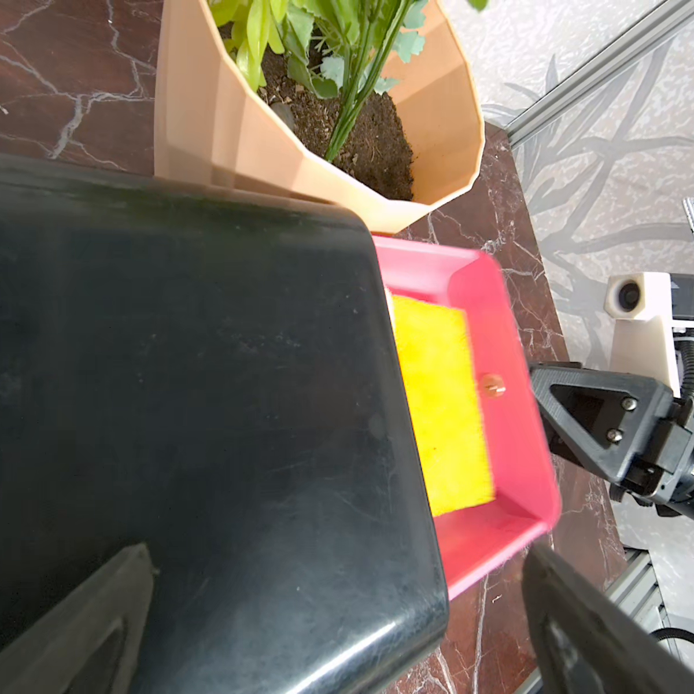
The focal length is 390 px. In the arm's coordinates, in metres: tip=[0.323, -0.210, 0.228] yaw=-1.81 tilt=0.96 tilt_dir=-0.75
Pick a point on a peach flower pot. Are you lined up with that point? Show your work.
Peach flower pot: at (225, 143)
Spot straight below the gripper: (276, 549)
Gap right in the image ≈ -0.017 m
Gap up in the image ≈ 0.165 m
Image right, in the arm's axes = (cos(yaw), sin(yaw)) = (cos(-1.81), sin(-1.81)) = (-0.237, -0.972)
Image up, in the arm's axes = (-sin(yaw), cos(yaw)) = (0.972, -0.237)
Move = gap right · image right + gap up · image up = -0.017 · (-0.237, -0.972) + 0.165 · (0.972, -0.237) = (0.164, -0.023) m
Target = tip + move = (0.323, -0.210) + (0.164, -0.023) = (0.487, -0.233) m
Length of the move = √(0.164² + (-0.023)²) = 0.166 m
Lined up (within 0.02 m)? 0.166 ≥ 0.02, so no
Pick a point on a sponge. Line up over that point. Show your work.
Sponge: at (429, 328)
Spot straight below the gripper: (276, 549)
Gap right in the image ≈ 0.140 m
Gap up in the image ≈ 0.113 m
Image right, in the arm's axes = (cos(yaw), sin(yaw)) = (cos(-1.81), sin(-1.81)) = (-0.237, -0.972)
Image up, in the arm's axes = (-sin(yaw), cos(yaw)) = (0.972, -0.237)
Move = gap right · image right + gap up · image up = 0.140 · (-0.237, -0.972) + 0.113 · (0.972, -0.237) = (0.077, -0.163) m
Target = tip + move = (0.323, -0.210) + (0.077, -0.163) = (0.400, -0.373) m
Length of the move = √(0.077² + (-0.163)²) = 0.180 m
Lined up to begin with (within 0.02 m)? 0.180 ≥ 0.02, so no
